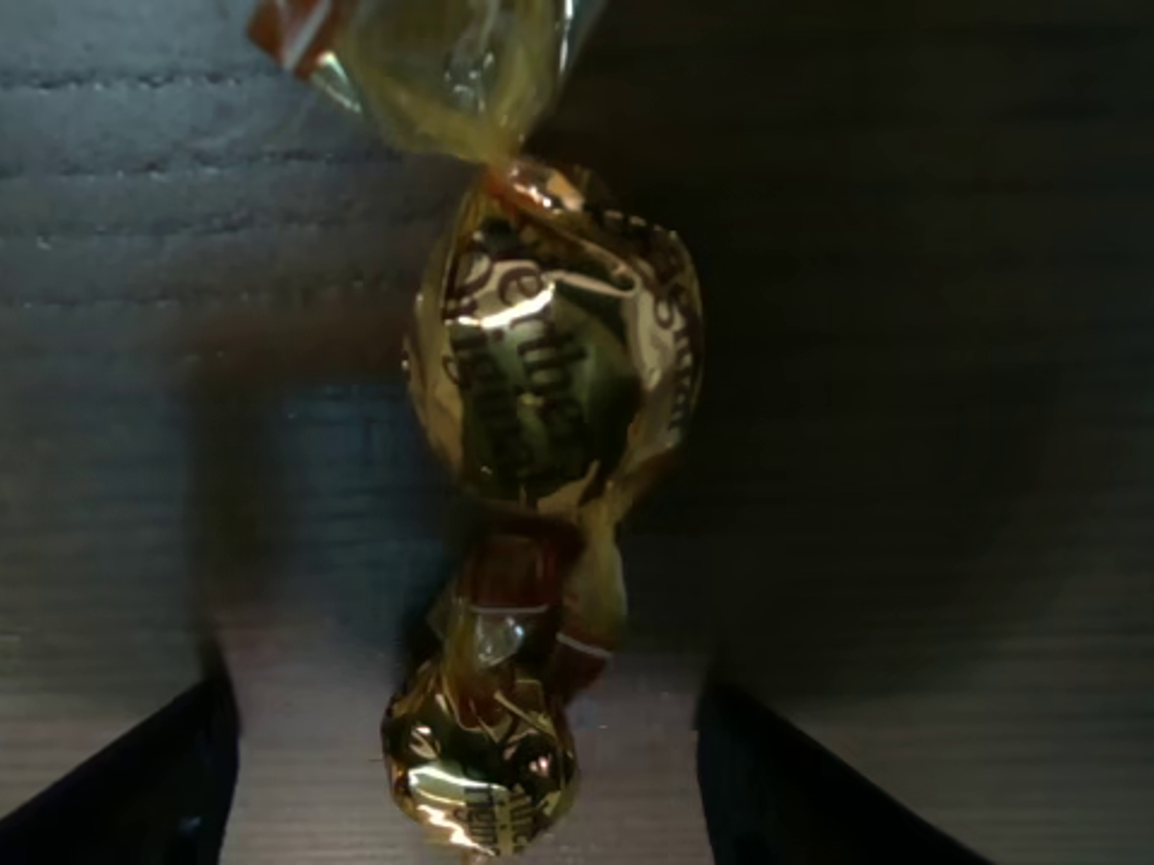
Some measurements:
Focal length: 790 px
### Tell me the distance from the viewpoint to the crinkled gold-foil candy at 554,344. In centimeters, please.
5.6

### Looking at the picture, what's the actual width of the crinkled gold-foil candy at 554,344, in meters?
0.022

